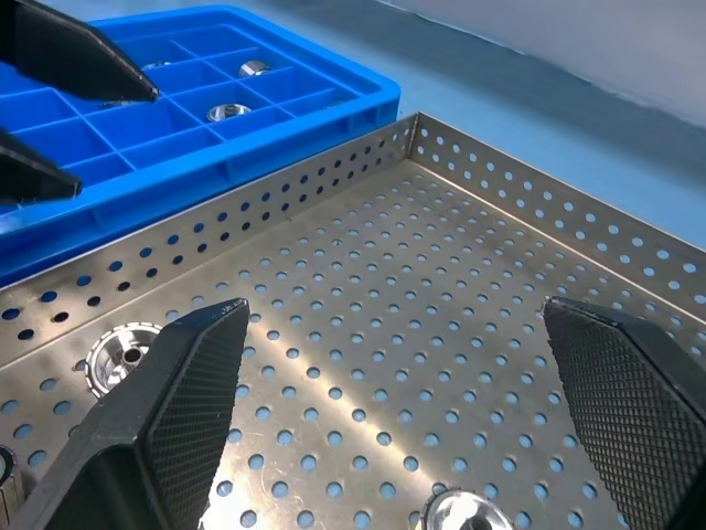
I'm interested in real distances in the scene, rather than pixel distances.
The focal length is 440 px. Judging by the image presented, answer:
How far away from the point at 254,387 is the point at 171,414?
153 millimetres

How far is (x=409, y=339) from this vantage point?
0.241 metres

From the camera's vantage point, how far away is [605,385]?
7.8 cm

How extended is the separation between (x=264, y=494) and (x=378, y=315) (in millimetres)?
112

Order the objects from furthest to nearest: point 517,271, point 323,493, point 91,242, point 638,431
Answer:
point 517,271 > point 91,242 > point 323,493 > point 638,431

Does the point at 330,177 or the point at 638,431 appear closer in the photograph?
the point at 638,431

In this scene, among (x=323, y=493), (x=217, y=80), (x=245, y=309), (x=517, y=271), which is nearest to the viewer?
(x=245, y=309)

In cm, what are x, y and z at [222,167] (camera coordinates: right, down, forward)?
(-7.3, -5.6, 25.8)

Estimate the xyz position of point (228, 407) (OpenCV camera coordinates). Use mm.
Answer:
(-24, 30, 89)

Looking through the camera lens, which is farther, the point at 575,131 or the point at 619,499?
the point at 575,131

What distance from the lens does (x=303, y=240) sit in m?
0.293

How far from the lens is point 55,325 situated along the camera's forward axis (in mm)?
217

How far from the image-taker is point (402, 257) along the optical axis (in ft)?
0.946

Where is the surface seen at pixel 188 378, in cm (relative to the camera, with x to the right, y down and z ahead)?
(-2.5, 1.8, 6.8)

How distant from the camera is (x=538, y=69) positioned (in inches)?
22.19

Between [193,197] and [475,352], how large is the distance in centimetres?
18.3

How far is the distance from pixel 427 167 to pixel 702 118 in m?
0.398

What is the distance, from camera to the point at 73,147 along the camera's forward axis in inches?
11.45

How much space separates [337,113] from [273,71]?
4.35 inches

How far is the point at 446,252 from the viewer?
0.296 metres

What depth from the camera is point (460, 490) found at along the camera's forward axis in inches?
6.38

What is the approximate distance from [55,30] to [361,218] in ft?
0.653

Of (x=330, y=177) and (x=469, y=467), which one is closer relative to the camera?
(x=469, y=467)
